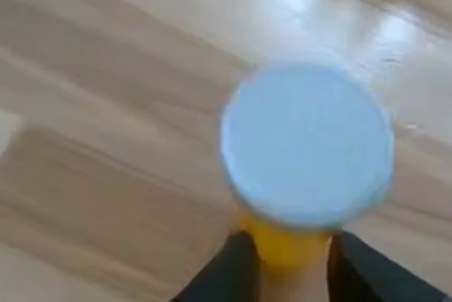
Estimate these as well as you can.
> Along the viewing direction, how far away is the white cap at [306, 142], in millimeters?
79mm
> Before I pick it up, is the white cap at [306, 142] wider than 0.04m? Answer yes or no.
no
